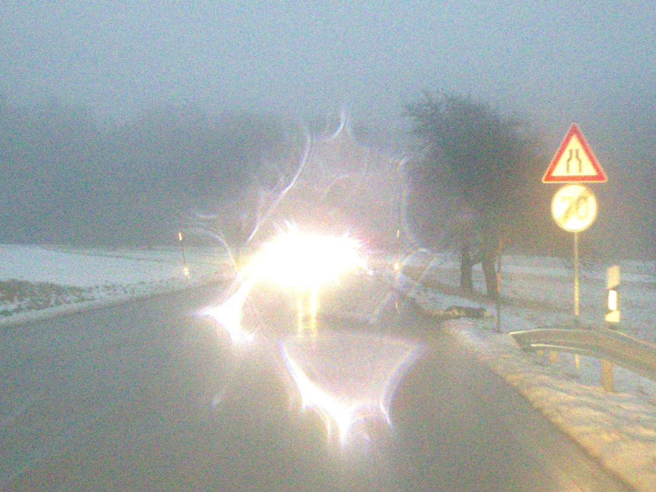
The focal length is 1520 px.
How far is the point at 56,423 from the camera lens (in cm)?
1218

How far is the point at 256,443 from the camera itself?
11155 millimetres

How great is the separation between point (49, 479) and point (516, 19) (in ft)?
35.4

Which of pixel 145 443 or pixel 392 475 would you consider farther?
pixel 145 443

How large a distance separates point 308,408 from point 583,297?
129 inches

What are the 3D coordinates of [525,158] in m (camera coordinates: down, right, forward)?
(-1.07, 2.45, 18.80)

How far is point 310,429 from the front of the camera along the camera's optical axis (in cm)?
1179

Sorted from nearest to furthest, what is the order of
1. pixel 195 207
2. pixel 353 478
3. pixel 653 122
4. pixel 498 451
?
pixel 353 478
pixel 498 451
pixel 653 122
pixel 195 207

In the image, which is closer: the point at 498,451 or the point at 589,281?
the point at 498,451

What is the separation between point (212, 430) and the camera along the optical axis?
1172cm

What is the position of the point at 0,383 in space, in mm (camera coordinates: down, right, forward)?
(1380, -3304, 15428)

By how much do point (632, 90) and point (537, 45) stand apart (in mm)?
1285

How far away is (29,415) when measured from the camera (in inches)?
509

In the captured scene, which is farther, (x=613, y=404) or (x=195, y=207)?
(x=195, y=207)

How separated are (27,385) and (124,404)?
2.41 metres

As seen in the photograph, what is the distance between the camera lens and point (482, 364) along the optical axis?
18.4m

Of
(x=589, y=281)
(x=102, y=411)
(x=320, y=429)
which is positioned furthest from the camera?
(x=589, y=281)

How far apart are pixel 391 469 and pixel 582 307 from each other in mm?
5369

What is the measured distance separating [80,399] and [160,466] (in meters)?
4.10

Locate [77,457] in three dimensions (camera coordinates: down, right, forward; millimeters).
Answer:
(1424, -1693, 10343)

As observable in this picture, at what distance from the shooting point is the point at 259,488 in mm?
9036

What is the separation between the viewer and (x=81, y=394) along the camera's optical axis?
15.2m

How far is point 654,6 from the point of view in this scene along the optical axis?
18.2 meters
